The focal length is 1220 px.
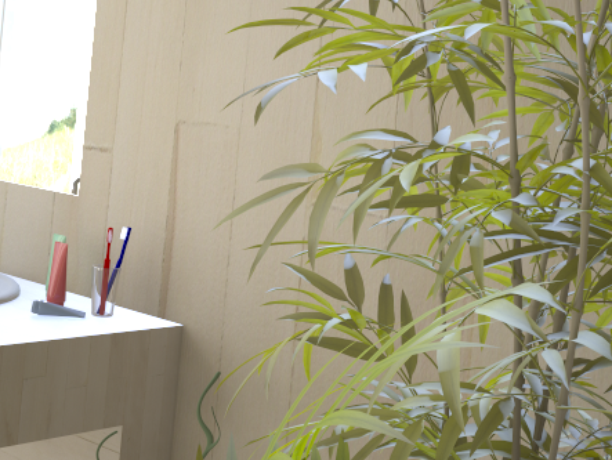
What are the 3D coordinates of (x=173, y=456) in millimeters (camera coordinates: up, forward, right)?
(-435, 2460, -259)

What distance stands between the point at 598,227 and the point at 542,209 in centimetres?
16

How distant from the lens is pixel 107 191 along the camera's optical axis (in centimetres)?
258

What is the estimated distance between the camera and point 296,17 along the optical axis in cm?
222

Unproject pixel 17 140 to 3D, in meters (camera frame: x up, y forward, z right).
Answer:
(0.20, 2.80, -0.66)

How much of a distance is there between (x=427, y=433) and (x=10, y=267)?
1756 mm

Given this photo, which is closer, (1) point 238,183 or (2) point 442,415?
(2) point 442,415

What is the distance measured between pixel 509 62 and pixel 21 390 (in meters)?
1.26

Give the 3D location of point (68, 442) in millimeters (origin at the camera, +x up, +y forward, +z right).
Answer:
(-410, 2460, -464)

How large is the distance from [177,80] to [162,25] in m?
0.13

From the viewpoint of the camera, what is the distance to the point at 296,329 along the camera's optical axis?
2.24 metres

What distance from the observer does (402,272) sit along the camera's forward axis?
208 centimetres

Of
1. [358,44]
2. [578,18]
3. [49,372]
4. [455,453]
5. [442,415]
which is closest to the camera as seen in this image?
[578,18]

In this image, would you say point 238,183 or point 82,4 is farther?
point 82,4

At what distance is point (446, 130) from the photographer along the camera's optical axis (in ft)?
4.47

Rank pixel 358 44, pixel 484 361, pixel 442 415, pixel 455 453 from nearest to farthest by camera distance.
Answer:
pixel 455 453, pixel 442 415, pixel 358 44, pixel 484 361

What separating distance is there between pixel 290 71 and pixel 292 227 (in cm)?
28

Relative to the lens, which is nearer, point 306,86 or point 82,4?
point 306,86

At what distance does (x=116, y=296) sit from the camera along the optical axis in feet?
8.42

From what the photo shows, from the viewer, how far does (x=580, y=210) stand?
43.0 inches

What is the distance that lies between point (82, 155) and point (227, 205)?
1.49ft

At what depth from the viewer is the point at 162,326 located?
7.88ft

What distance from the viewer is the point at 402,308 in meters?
1.42
